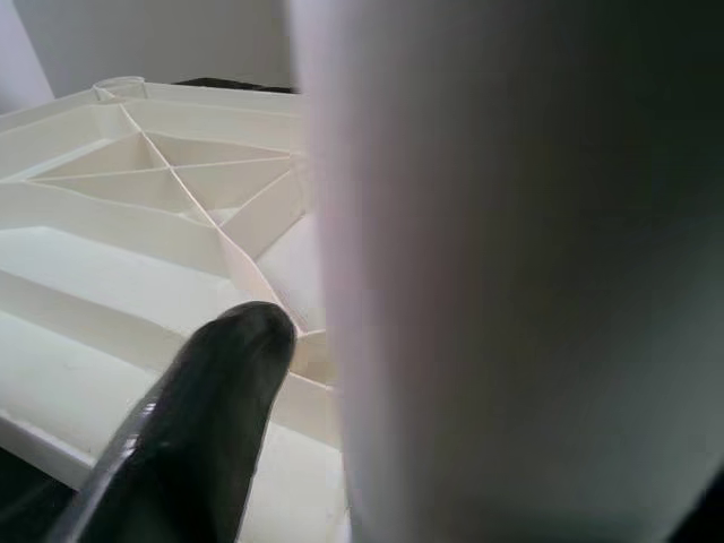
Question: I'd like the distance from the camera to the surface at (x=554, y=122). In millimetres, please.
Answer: 50 mm

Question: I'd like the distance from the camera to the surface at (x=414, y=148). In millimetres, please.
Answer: 65 mm

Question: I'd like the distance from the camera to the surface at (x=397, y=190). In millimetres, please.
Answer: 70 mm

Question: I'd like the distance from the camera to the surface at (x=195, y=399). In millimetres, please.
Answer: 65 mm

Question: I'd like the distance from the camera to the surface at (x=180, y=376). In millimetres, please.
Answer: 67 mm

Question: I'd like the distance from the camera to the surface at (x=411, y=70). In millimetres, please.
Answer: 62 mm

